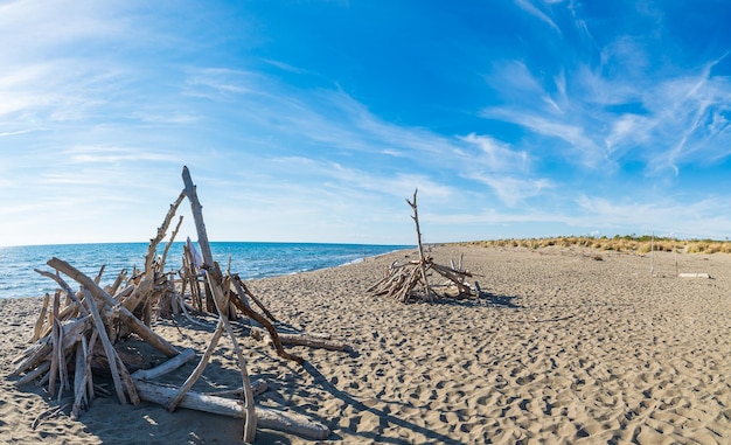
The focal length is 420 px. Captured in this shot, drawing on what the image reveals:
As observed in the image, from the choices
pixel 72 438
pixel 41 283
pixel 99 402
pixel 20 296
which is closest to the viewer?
pixel 72 438

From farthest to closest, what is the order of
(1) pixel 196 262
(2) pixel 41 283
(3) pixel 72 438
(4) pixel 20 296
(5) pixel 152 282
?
(2) pixel 41 283, (4) pixel 20 296, (1) pixel 196 262, (5) pixel 152 282, (3) pixel 72 438

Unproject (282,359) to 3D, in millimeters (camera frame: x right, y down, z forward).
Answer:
(-1209, 1978, 6047)

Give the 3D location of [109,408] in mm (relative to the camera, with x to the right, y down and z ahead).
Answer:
(-2579, 1868, 4203)

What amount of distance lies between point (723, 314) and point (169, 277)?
12240 mm

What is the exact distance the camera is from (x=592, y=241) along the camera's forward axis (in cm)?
3762

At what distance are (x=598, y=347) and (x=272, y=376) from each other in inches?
202

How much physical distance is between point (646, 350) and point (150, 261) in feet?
26.3

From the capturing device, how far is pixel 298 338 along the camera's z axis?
6676 millimetres

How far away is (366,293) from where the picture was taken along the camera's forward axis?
12945 mm

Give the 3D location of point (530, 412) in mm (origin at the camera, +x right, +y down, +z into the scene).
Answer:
(1752, 2019, 4430)

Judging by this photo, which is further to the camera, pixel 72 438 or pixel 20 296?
pixel 20 296

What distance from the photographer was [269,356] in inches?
242

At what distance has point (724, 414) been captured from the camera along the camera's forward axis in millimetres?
4375

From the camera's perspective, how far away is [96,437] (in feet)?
12.0

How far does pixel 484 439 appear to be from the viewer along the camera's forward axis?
12.8ft

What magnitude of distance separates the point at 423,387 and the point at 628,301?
338 inches

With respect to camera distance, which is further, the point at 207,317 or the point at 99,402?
the point at 207,317

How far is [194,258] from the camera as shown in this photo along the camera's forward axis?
9.57 metres

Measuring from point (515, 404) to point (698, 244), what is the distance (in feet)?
118

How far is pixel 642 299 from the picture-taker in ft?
37.5

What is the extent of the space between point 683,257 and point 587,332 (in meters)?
23.5

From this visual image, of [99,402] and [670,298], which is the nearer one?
[99,402]
